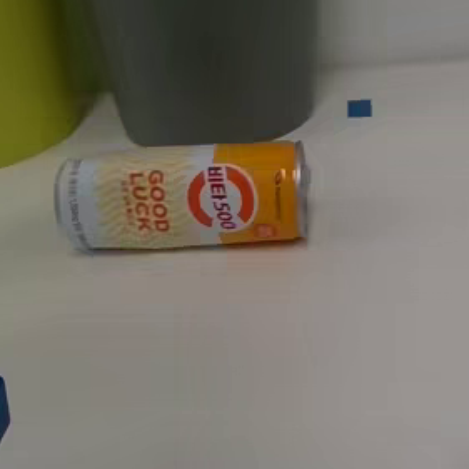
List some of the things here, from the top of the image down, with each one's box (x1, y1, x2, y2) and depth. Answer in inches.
blue tape square: [347, 98, 372, 119]; 20.6 in
orange and white can: [55, 142, 309, 252]; 13.4 in

